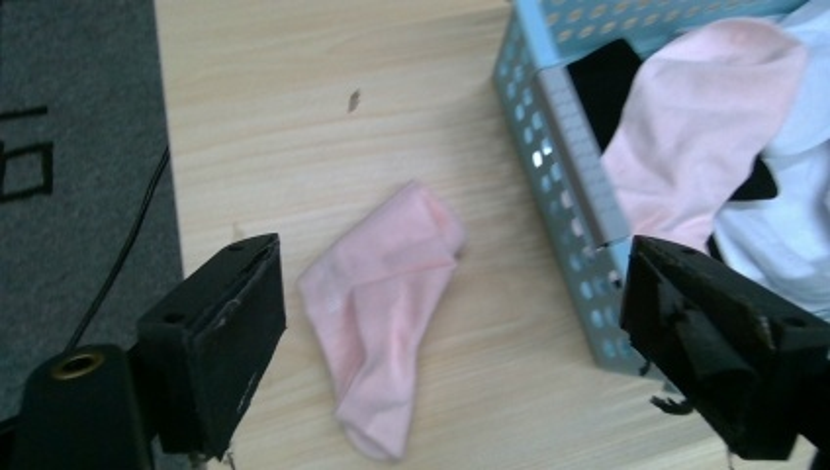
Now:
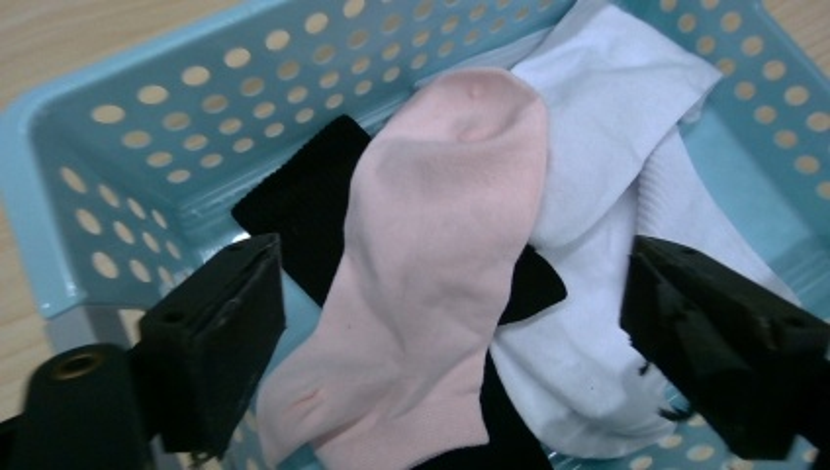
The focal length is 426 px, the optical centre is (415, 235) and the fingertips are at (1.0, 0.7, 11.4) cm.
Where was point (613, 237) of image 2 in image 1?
[813, 170]
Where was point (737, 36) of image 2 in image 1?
out of view
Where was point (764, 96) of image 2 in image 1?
out of view
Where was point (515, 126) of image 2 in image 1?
[781, 60]
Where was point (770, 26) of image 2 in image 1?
out of view
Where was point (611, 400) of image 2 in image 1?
[804, 270]
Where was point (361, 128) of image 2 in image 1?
[633, 52]
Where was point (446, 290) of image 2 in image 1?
[707, 157]
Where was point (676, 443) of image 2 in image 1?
out of view
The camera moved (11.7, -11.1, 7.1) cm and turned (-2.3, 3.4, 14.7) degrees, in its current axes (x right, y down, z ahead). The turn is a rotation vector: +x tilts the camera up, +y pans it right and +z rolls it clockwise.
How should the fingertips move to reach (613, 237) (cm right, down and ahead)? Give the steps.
In image 1: (813, 170)
Lens distortion: small
Without the rotation = (813, 170) rotated by (2.3, -3.4, -14.7) degrees = (743, 64)
Shift in y = 64 - 237 = -173 px
Pixels from centre = 64 - 235 = -171 px
Depth = (focal length · move down - pixels from centre · move ahead) / shift = (426 · (-11.1) - (-171) · 7.1) / (-173) = (-4728.6 - (-1214.1)) / (-173) = -3514.5 / (-173) = 20.3 cm
Right of the camera = (x - centre x) · depth / focal length = (613 - 415) · 20.3 / 426 = 9.4 cm
Down from the camera = (y - centre y) · depth / focal length = (237 - 235) · 20.3 / 426 = 0.1 cm
Offset = (right, down, depth) - fingertips = (9.4, 0.1, 20.3) - (1.0, 0.7, 11.4) = (8.4, -0.6, 8.9) cm
Between the fingers? no
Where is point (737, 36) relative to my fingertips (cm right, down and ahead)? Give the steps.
In image 1: out of view, so can't triangulate
Estimated depth ≈ 20.0 cm
Right of the camera ≈ 15.3 cm
Down from the camera ≈ -9.5 cm
Offset = (right, down, depth) - fingertips = (15.3, -9.5, 20.0) - (1.0, 0.7, 11.4) = (14.3, -10.2, 8.6) cm
Between the fingers? no
